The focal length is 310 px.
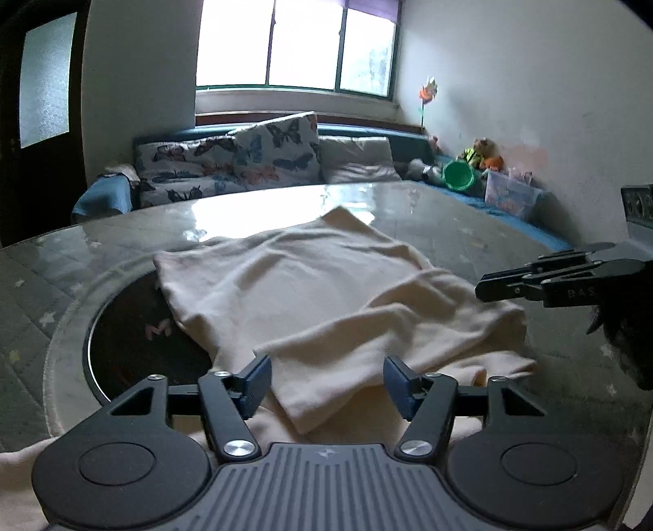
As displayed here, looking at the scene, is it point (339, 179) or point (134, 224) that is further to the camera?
point (339, 179)

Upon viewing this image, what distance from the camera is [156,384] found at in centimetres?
8.3

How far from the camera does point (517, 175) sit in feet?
5.483

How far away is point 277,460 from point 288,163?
75.87 inches

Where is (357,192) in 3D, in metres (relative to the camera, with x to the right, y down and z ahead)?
(0.063, -0.203, 0.625)

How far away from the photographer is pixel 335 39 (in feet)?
7.382

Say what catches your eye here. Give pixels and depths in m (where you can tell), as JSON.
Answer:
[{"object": "cream garment", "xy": [310, 294], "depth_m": 0.295}, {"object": "green bucket", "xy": [459, 174], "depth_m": 2.061}, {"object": "glass-topped table", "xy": [469, 221]}, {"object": "dark round inset", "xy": [139, 339], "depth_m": 0.223}]

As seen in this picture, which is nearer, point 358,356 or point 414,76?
point 358,356

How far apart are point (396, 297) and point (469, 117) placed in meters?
2.598

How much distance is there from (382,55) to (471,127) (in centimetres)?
136.2

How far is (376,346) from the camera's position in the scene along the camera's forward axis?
0.218 metres

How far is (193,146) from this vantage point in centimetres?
150.8

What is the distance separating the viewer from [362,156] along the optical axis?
79.37 inches

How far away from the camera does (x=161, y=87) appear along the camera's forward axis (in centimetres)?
138.0

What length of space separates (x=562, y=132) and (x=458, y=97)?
3.428 ft

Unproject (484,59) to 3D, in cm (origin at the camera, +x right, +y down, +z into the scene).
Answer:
(129.1, -187.9, 172.0)

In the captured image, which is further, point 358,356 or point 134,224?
point 134,224

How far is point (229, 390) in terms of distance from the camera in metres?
0.098
